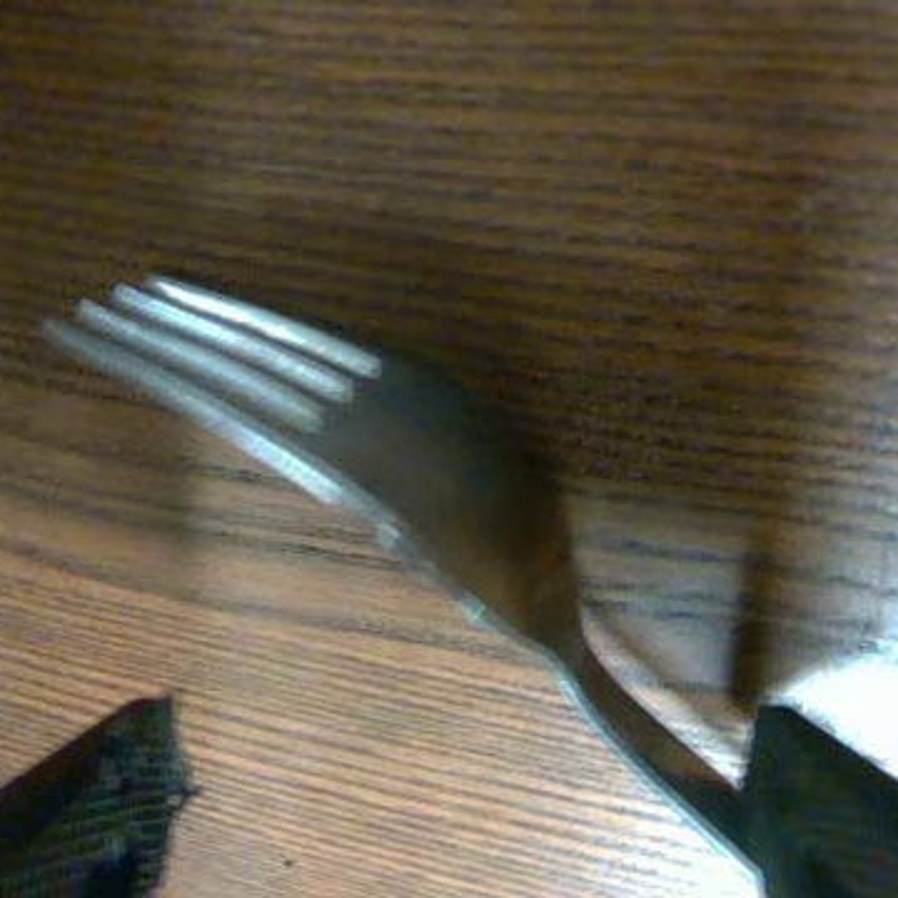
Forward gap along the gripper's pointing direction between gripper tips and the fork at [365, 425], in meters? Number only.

0.020

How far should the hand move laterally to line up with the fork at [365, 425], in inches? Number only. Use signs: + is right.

-0.4

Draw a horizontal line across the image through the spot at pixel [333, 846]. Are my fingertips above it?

yes

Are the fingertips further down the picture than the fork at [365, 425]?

yes

